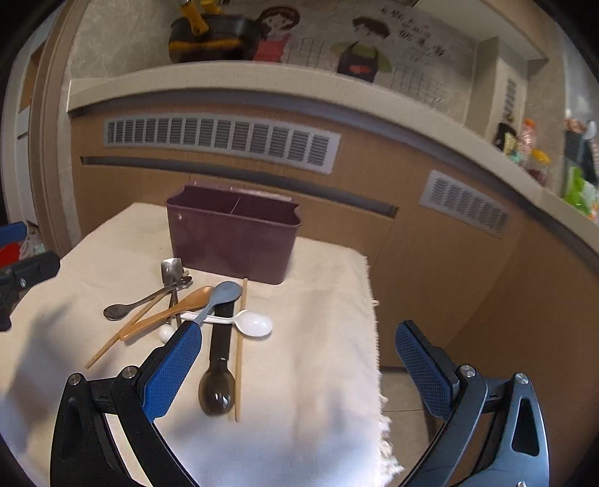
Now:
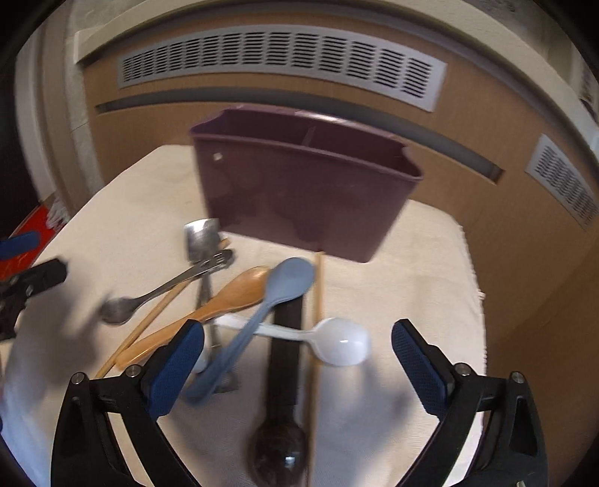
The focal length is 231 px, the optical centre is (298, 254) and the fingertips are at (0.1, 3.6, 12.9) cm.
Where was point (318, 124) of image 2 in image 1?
[243, 197]
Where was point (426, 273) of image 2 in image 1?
[323, 289]
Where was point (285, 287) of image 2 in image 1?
[221, 296]
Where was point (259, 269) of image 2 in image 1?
[207, 287]
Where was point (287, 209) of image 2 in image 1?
[222, 251]
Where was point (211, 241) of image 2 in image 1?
[177, 272]
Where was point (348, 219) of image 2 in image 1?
[258, 256]
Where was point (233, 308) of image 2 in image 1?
[190, 308]
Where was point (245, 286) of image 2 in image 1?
[198, 296]
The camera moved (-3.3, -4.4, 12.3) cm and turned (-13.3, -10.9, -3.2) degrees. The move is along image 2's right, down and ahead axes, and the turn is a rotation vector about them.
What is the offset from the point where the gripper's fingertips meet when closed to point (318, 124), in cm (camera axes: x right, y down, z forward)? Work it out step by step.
In image 1: (243, 197)
Lens distortion: too large to triangulate
Depth by eye ≈ 19.3 cm
Right of the camera ≈ 1.9 cm
Down from the camera ≈ -12.3 cm
Offset = (right, down, depth) − fingertips = (1.9, -12.3, 19.3) − (0.1, 3.6, 12.9) = (1.8, -15.9, 6.4) cm
Between the fingers? no
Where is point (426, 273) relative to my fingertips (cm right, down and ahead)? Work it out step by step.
In image 1: (323, 289)
Lens distortion: too large to triangulate
Depth by eye ≈ 21.8 cm
Right of the camera ≈ 13.6 cm
Down from the camera ≈ 2.0 cm
Offset = (right, down, depth) − fingertips = (13.6, 2.0, 21.8) − (0.1, 3.6, 12.9) = (13.5, -1.6, 8.9) cm
Between the fingers? no
